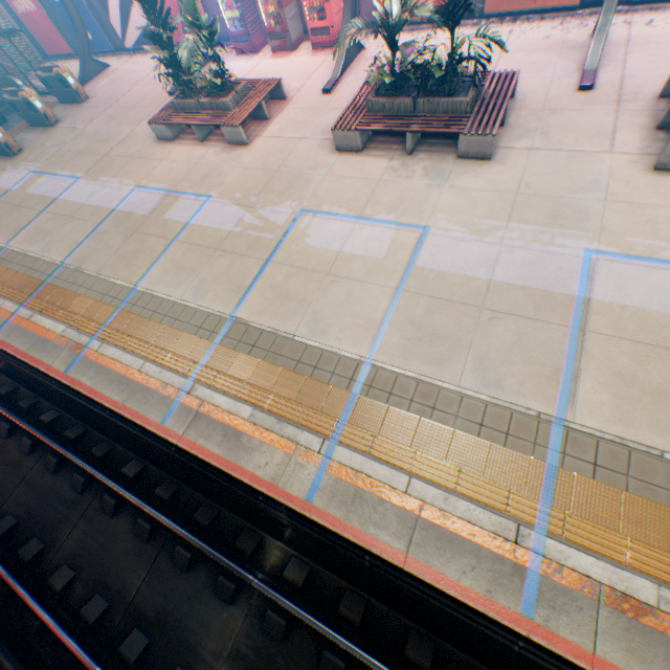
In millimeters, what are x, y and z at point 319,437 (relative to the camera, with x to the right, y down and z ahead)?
(-237, 1595, 5234)

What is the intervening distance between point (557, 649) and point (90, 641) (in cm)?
681

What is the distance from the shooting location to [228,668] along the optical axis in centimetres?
502

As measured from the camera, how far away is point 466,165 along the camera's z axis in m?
7.66

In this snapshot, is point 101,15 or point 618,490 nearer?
point 618,490

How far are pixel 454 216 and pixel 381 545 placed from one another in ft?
20.1

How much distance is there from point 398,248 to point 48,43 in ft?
86.5

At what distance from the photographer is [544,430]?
4.61m

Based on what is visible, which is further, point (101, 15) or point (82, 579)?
point (101, 15)

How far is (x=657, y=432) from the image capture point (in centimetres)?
430

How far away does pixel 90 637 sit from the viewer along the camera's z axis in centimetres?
548

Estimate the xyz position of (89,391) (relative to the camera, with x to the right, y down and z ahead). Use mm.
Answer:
(-4926, 1124, 6723)

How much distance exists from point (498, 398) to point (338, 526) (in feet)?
9.57

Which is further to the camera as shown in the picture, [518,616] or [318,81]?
[318,81]

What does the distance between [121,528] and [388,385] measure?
582 centimetres

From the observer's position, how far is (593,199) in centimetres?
640

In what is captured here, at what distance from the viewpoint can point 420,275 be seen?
6.36m

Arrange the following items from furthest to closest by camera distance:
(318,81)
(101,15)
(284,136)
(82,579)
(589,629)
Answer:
(101,15) > (318,81) > (284,136) > (82,579) > (589,629)

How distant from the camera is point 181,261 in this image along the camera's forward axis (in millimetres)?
8109

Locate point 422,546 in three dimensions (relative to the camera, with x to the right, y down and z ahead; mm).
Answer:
(1110, 2692, 4254)

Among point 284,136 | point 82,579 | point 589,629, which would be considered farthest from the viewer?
point 284,136

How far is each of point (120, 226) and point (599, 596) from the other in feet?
40.0

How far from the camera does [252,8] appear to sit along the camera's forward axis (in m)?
13.0
